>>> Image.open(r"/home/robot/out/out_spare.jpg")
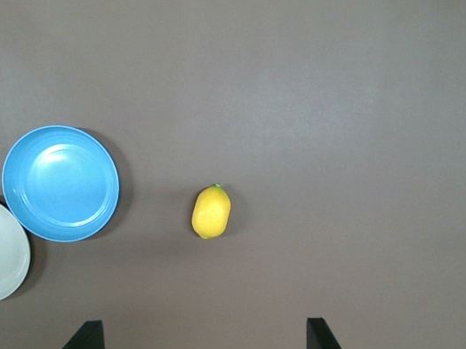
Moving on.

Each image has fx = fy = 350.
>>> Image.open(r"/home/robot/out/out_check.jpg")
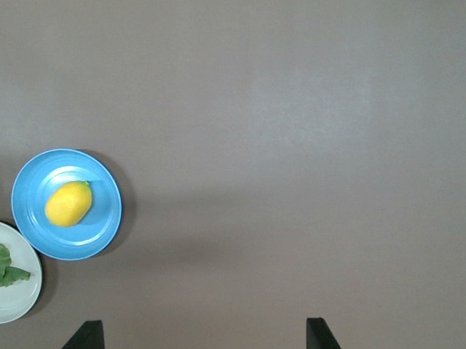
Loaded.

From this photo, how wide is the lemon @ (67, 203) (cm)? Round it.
6 cm

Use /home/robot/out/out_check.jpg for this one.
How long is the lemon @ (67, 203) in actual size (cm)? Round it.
9 cm

